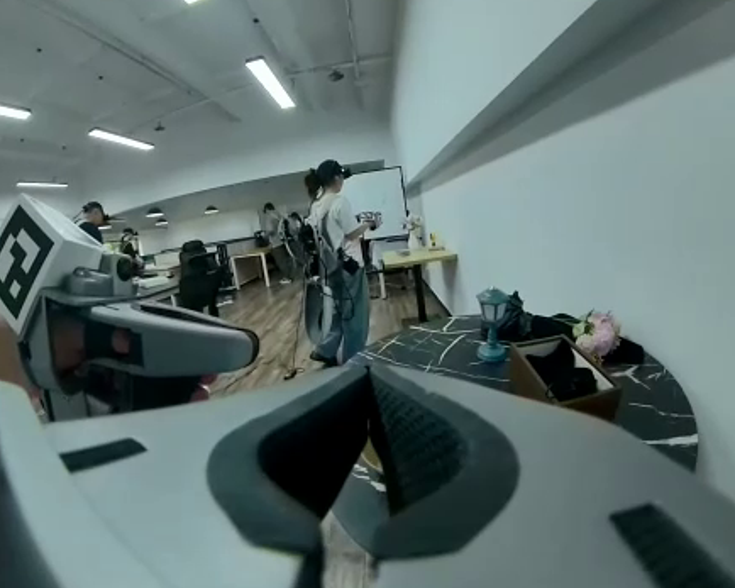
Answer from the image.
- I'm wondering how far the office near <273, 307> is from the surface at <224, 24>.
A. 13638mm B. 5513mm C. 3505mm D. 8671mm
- C. 3505mm
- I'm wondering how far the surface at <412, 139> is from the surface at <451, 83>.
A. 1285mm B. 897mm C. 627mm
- A. 1285mm
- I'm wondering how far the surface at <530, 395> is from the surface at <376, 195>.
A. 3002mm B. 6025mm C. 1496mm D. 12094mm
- A. 3002mm
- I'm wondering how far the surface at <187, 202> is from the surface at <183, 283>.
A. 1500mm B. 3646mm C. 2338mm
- B. 3646mm
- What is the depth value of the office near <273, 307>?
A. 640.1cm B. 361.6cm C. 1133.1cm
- B. 361.6cm
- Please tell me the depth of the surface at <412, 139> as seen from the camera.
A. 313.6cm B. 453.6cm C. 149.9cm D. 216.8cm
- D. 216.8cm
